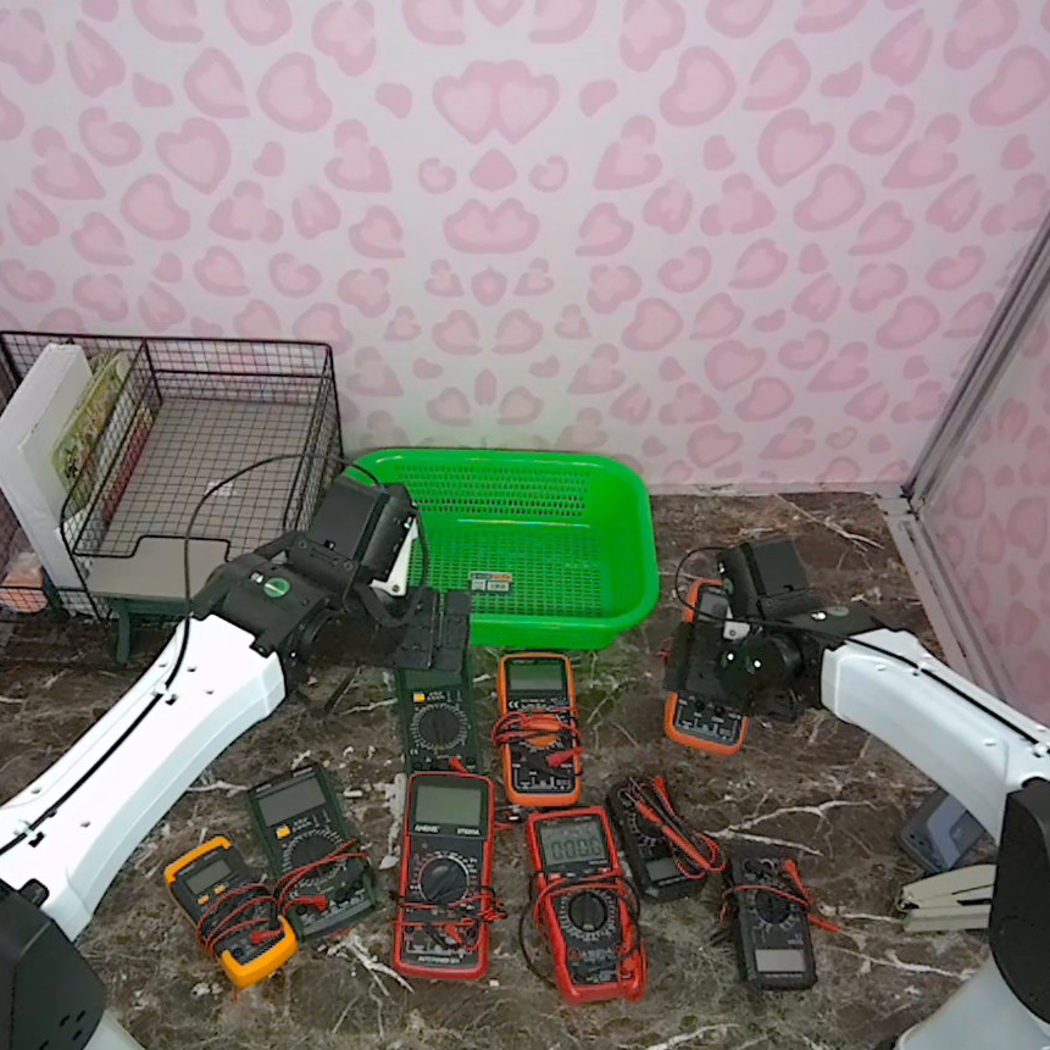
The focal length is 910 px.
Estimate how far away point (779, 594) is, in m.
0.73
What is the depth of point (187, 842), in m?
0.93
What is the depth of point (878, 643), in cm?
63.3
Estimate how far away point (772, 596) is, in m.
0.73
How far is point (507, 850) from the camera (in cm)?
91.8
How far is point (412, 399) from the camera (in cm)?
115.7
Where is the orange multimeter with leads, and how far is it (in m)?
(543, 761), 0.933 m
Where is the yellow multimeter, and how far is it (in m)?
(234, 917), 0.829 m
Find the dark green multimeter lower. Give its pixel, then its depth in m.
(314, 835), 0.900 m
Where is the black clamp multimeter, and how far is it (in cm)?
(770, 892), 83.8 cm
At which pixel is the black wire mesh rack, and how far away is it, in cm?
(114, 468), 98.1 cm
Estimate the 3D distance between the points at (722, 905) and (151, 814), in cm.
58.8
